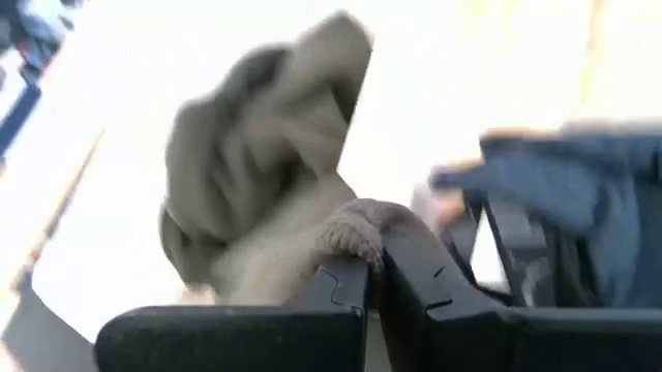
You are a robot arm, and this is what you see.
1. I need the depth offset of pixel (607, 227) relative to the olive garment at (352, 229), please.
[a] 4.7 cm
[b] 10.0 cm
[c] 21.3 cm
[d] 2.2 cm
[b] 10.0 cm
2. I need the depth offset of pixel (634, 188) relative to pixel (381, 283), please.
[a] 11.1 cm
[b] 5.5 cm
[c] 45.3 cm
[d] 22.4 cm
[a] 11.1 cm
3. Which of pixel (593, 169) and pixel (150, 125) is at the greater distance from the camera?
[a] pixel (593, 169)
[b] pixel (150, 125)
[b] pixel (150, 125)
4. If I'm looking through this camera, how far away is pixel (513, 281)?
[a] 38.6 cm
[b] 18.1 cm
[b] 18.1 cm
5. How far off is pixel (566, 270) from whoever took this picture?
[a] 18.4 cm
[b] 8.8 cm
[a] 18.4 cm
